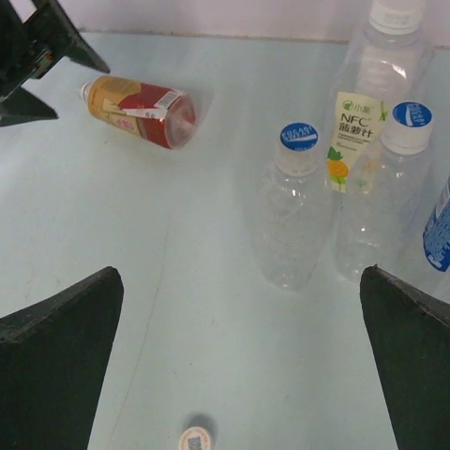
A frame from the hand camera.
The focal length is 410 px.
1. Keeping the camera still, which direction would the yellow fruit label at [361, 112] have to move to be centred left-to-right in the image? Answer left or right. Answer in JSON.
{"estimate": "left"}
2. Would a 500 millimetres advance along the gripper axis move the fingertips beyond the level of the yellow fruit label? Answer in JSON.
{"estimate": true}
